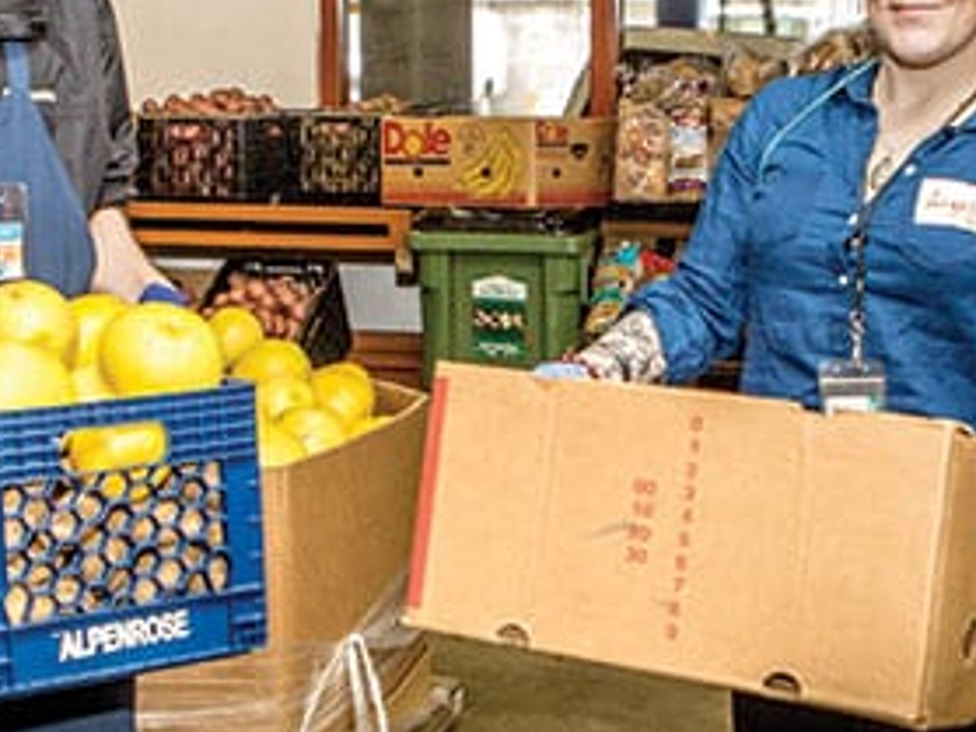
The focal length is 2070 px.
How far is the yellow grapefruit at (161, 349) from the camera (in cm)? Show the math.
Opposite edges: (96, 360), (224, 360)
True span: about 12.9 cm
Span in the image = 224 - 96 = 128 px
Depth = focal length * true span / span in the image = 2070 * 12.9 / 128 = 208.6 cm
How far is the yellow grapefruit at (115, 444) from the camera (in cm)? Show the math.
Opposite edges: (63, 451), (168, 443)
True span: about 9.6 cm
Span in the image = sqrt((168 - 63)^2 + (451 - 443)^2) = 105 px
Depth = focal length * true span / span in the image = 2070 * 9.6 / 105 = 189.3 cm
